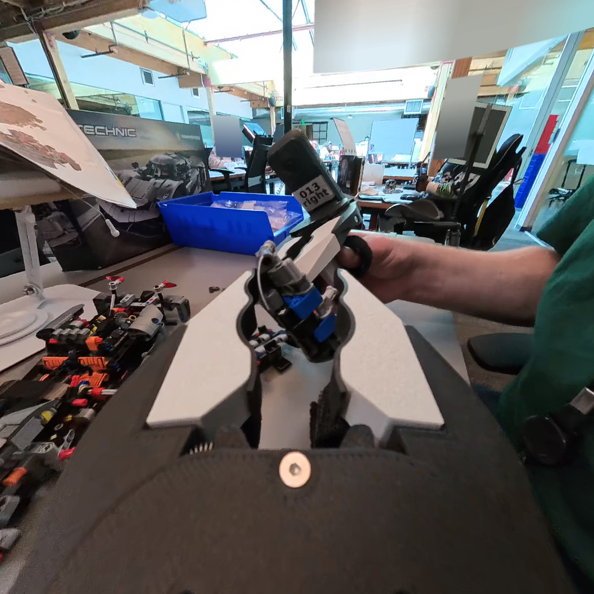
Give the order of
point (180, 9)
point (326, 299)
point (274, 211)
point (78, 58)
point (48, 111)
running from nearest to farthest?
point (326, 299) < point (48, 111) < point (274, 211) < point (180, 9) < point (78, 58)

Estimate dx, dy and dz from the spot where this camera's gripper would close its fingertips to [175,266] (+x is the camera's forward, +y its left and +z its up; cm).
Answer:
(35.6, 24.7, 4.7)

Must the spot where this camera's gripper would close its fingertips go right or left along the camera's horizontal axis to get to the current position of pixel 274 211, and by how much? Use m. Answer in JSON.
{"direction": "left", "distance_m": 0.061}

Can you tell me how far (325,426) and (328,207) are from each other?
0.703 feet

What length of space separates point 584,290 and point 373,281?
163 millimetres

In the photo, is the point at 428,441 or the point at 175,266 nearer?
the point at 428,441

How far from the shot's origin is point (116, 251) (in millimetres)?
511

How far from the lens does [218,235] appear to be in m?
0.563

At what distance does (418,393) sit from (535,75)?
20.936 feet

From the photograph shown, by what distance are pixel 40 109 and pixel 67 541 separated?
0.575m

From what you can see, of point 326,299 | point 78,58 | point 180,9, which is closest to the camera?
point 326,299

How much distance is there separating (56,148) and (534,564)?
0.554 metres

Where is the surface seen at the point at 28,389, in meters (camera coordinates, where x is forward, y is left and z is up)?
(0.192, 0.207, -0.071)

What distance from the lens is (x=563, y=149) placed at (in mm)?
2901

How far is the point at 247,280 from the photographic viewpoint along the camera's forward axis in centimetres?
11.9

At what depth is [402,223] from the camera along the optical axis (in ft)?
5.865

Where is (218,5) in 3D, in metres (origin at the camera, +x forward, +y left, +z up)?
(4.229, 1.326, 4.943)

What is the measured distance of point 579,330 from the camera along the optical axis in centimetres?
18.1

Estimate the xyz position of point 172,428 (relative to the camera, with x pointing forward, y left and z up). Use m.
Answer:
(0.060, 0.030, -0.032)

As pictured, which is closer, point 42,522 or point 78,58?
point 42,522

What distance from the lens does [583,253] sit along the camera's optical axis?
0.193 metres

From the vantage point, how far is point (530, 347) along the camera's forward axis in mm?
375

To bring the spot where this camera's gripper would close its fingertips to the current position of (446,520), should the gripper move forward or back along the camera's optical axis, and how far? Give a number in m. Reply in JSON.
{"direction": "back", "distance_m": 0.109}

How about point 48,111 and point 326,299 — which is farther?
point 48,111

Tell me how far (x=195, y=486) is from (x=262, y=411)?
19.1 centimetres

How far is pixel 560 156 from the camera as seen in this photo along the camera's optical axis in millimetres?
2934

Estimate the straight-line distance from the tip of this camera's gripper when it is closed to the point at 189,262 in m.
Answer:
0.443
